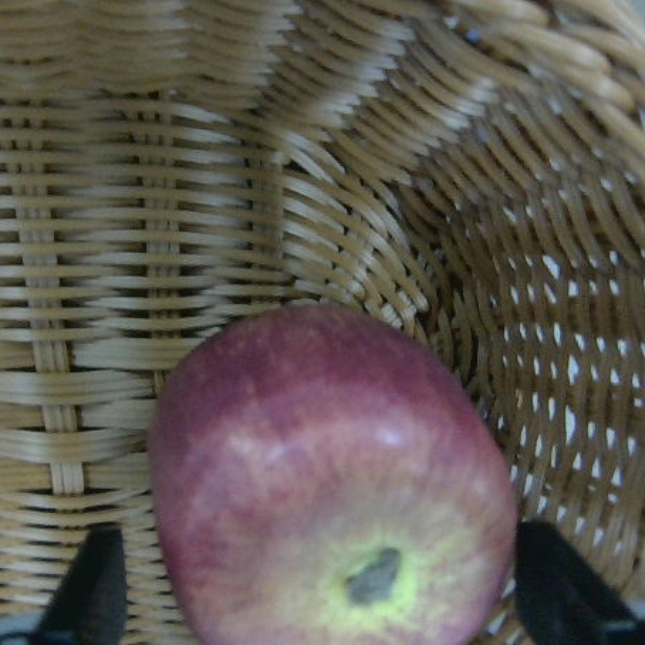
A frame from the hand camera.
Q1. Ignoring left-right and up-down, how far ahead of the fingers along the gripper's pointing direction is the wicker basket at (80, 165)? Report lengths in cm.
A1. Roughly 2.0 centimetres.

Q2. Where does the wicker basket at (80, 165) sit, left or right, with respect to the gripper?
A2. Going by the photo, left.

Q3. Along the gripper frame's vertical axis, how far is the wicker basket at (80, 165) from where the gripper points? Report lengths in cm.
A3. Move 9.2 centimetres up.

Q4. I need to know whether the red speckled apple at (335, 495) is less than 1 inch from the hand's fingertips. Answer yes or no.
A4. no

